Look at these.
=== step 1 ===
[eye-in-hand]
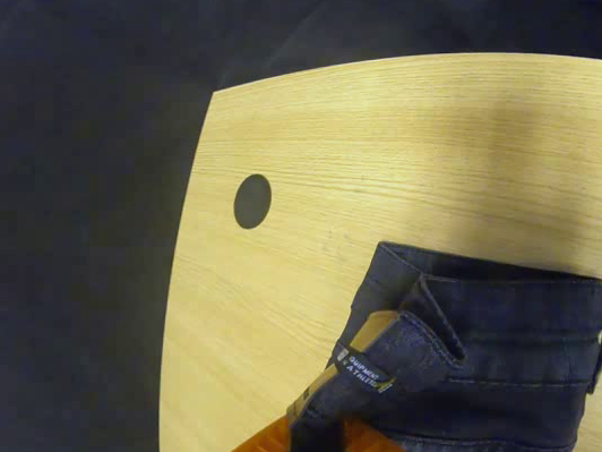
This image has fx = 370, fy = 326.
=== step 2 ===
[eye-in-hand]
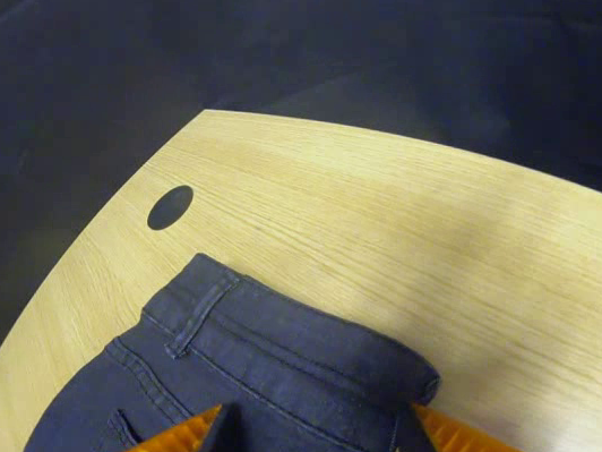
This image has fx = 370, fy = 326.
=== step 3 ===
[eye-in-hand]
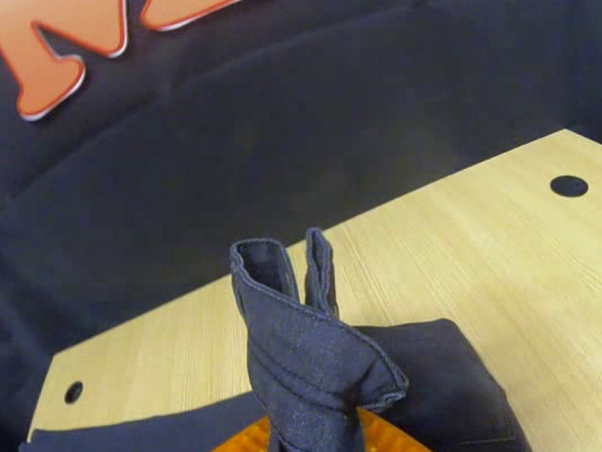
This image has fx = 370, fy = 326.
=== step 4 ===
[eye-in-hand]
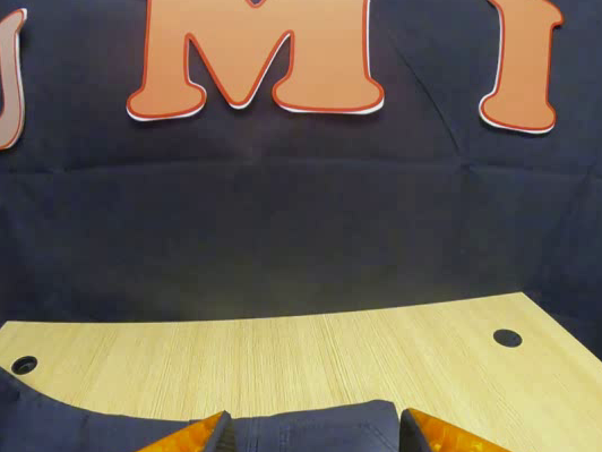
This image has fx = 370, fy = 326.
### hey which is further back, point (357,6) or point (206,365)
point (206,365)

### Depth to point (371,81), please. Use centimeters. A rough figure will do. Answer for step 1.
26 cm

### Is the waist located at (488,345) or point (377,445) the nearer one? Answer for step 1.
point (377,445)

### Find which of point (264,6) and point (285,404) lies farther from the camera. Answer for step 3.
point (264,6)

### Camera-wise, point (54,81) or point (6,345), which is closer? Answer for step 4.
point (54,81)

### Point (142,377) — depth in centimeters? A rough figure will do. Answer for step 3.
40 cm

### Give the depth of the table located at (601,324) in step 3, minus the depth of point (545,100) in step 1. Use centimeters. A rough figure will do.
6 cm

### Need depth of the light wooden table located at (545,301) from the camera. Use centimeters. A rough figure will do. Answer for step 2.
13 cm

